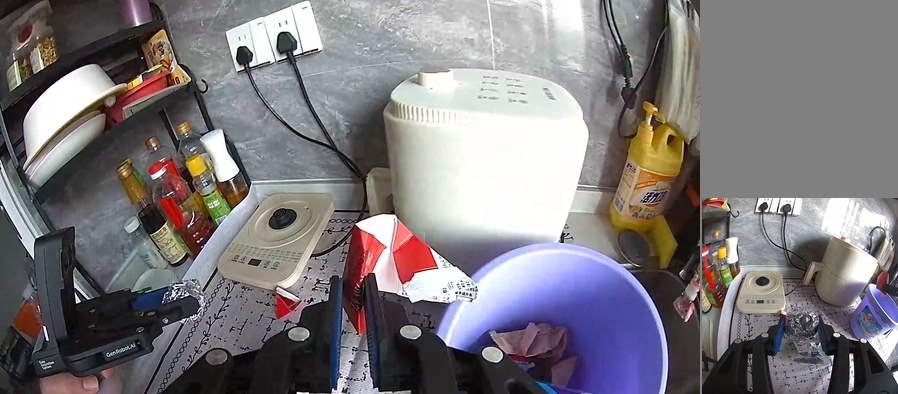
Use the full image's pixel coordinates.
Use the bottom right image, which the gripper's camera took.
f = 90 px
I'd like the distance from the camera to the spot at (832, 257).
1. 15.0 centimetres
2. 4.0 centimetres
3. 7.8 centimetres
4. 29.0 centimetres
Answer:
4.
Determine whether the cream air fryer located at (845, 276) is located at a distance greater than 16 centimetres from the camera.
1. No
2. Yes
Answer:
2.
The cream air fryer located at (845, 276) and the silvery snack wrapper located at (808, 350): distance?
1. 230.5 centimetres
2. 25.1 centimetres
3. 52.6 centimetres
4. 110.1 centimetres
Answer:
2.
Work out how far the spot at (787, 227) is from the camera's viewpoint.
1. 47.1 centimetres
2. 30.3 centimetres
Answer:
2.
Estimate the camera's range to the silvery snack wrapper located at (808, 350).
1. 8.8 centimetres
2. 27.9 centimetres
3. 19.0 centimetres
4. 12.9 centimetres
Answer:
3.
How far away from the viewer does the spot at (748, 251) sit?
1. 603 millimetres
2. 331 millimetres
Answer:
2.
